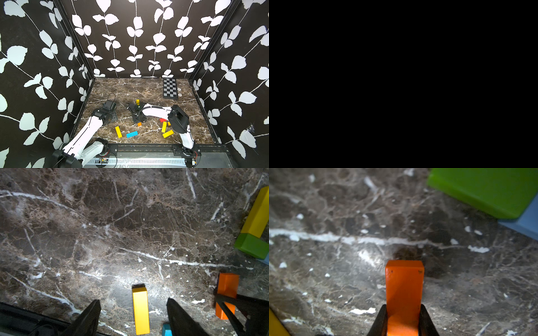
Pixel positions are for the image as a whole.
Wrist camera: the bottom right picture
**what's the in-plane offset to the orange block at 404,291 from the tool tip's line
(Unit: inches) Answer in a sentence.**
The gripper is lined up with the orange block at 404,291 once it moves 0.0 in to the right and 1.2 in up.

